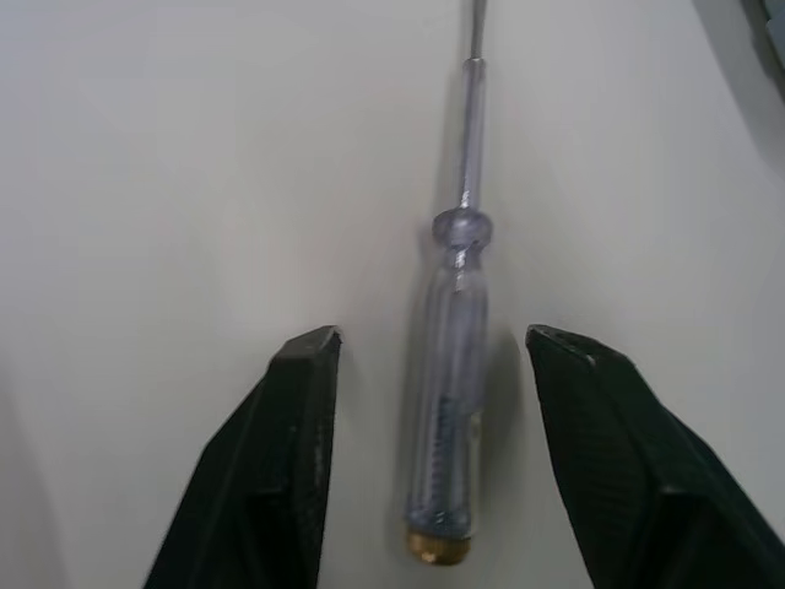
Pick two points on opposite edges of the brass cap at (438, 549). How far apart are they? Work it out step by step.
Physical span ≈ 1.1 cm
Endpoints: (408, 544), (466, 554)
Span in pixels = √((466 - 408)² + (554 - 544)²) = 59 px
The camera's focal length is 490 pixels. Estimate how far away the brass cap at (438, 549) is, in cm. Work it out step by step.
Depth = focal length × physical span / span in pixels = 490 × 1.1 / 59 = 9.1 cm
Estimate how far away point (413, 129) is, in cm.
11.4
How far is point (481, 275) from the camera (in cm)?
10.3
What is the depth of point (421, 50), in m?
0.117
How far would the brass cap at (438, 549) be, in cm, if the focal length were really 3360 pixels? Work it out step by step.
Depth = focal length × physical span / span in pixels = 3360 × 1.1 / 59 = 62.6 cm
